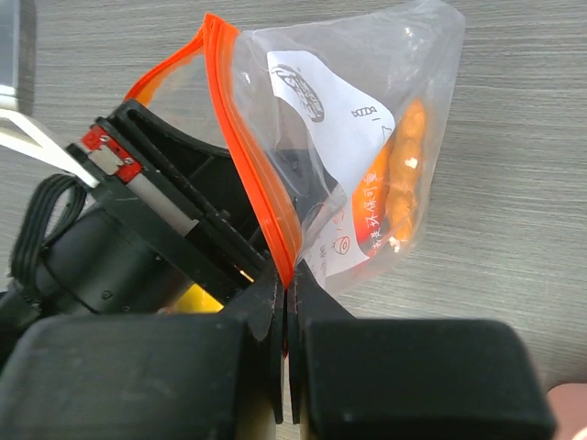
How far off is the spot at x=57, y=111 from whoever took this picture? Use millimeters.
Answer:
501
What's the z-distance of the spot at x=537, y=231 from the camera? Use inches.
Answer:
12.5
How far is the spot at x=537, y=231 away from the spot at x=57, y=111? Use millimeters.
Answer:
604
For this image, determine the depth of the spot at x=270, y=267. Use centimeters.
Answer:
12.4
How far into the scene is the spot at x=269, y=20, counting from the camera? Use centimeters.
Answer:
39.7
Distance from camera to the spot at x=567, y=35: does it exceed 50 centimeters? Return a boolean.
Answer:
false
